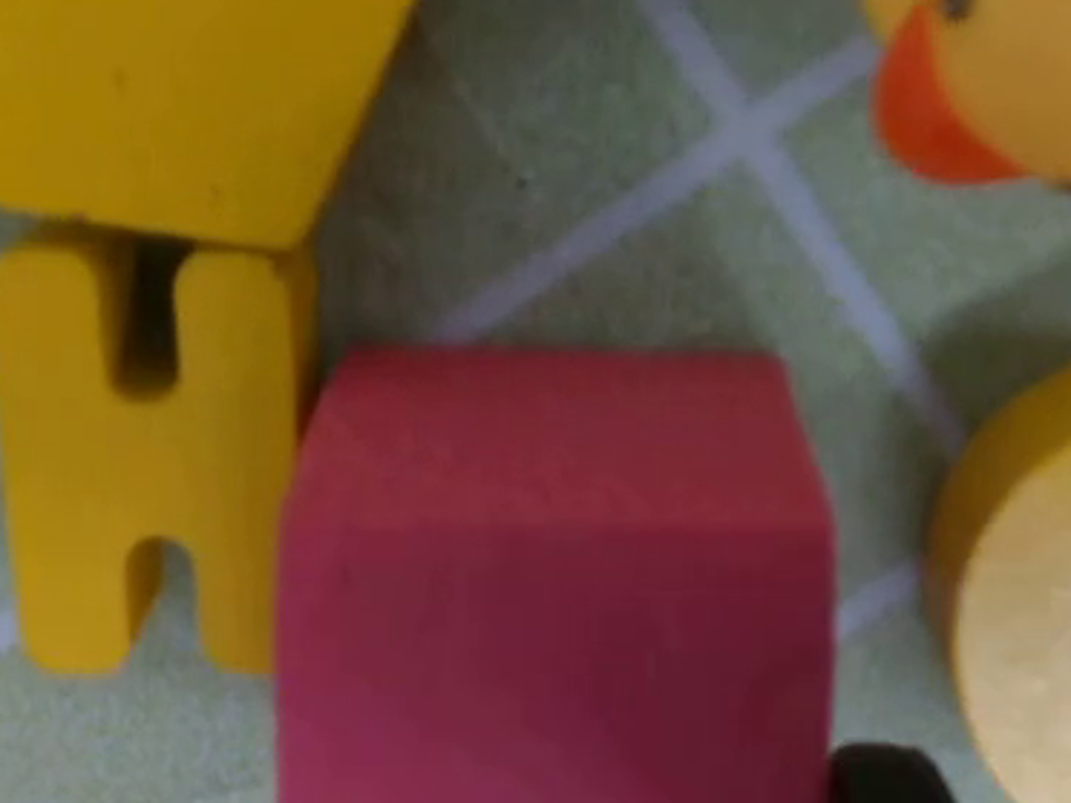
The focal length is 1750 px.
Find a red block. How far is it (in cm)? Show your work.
Position in the image: (557, 565)
Edges: (277, 680), (830, 680)
Span in pixels = 830 - 277 = 553 px
Actual span ≈ 3.2 cm
Distance = focal length × actual span / span in pixels = 1750 × 3.2 / 553 = 10.1 cm
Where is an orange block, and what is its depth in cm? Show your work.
Position in the image: (133, 447)
Edges: (134, 637), (150, 263)
Span in pixels = √((150 - 134)² + (637 - 263)²) = 374 px
Actual span ≈ 2.8 cm
Distance = focal length × actual span / span in pixels = 1750 × 2.8 / 374 = 13.1 cm
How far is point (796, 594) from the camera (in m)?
0.101
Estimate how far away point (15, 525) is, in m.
0.127
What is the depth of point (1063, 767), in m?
0.135
